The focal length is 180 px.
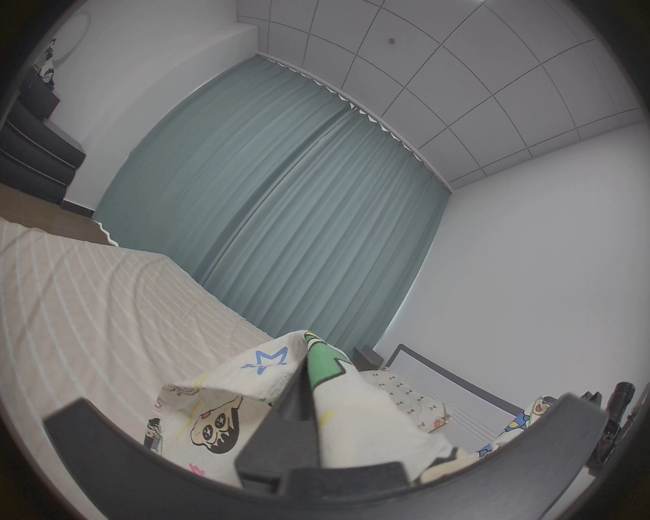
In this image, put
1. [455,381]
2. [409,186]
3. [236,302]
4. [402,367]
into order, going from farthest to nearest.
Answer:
[409,186] → [236,302] → [402,367] → [455,381]

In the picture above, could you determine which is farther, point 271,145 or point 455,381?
point 271,145

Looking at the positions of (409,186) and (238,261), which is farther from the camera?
(409,186)

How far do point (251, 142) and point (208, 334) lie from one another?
5.457 ft

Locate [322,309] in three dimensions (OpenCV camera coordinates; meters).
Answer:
(-0.010, 0.446, 1.540)

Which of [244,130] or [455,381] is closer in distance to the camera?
[455,381]

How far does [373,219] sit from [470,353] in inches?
54.45

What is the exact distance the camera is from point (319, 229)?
5.105 ft

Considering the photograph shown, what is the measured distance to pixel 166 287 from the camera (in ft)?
2.385

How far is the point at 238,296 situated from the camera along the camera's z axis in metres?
1.369

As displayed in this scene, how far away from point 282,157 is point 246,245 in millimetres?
891

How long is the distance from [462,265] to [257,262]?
1.759 m

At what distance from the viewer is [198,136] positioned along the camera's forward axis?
1.293m

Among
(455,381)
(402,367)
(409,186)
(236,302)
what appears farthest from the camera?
(409,186)

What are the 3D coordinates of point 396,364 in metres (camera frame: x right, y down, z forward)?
(0.591, 0.850, 1.235)

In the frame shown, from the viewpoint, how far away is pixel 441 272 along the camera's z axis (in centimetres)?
146.8

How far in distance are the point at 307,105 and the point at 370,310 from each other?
232.0 centimetres

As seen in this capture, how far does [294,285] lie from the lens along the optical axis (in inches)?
58.55

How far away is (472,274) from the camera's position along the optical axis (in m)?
1.130

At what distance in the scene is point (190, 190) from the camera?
128.5 cm

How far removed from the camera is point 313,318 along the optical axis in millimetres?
1516

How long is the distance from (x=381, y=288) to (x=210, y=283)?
1570 millimetres

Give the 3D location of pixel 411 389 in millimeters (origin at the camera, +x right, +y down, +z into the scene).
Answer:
(559, 835, 890)
